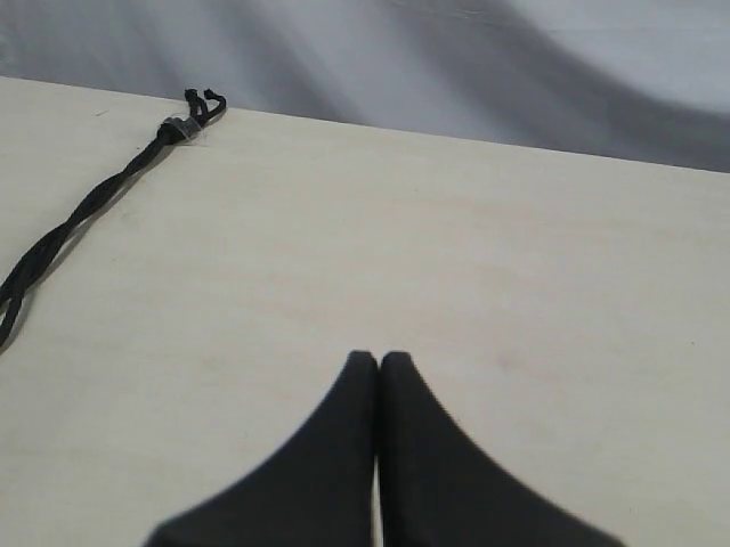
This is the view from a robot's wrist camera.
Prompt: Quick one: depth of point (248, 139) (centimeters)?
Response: roughly 62.5 centimeters

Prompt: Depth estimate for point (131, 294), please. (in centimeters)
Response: roughly 40.2 centimeters

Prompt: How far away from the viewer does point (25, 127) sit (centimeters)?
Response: roughly 61.4 centimeters

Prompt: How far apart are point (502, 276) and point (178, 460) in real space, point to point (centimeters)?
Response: roughly 27.2 centimeters

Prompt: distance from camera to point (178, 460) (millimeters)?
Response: roughly 297 millimeters

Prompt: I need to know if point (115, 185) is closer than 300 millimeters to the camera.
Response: no

